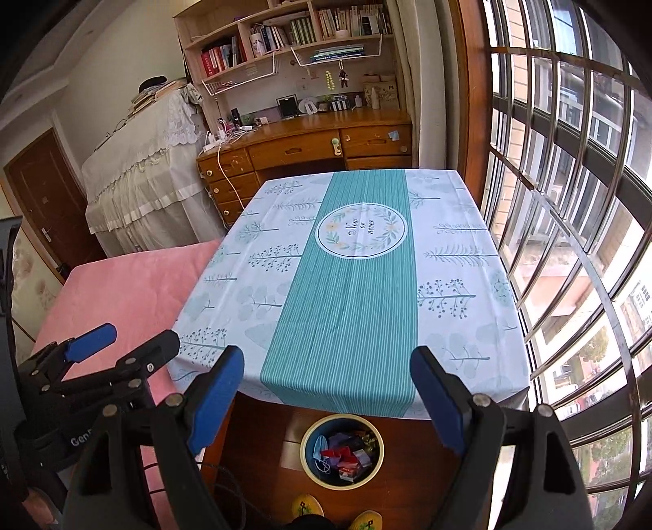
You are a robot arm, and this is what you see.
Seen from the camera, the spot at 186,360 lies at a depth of 15.3 in.
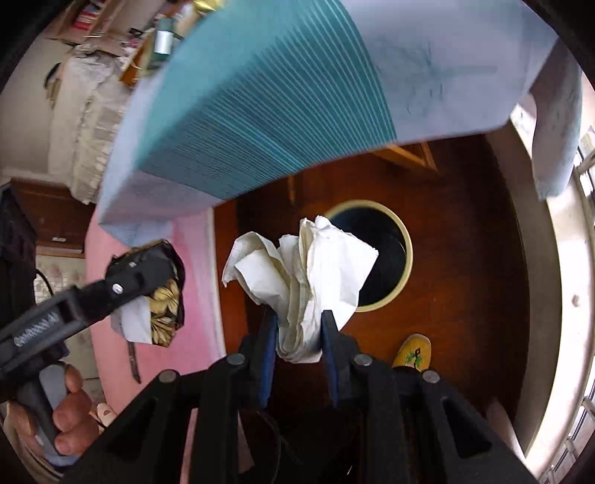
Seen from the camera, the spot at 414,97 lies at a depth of 4.5 in.
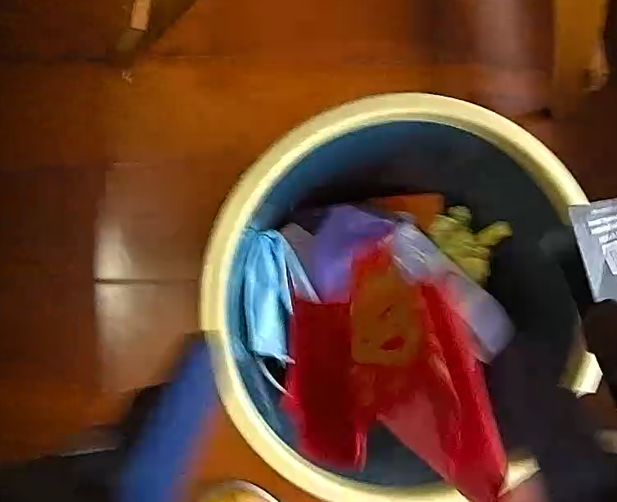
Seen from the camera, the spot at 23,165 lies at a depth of 18.9 in.
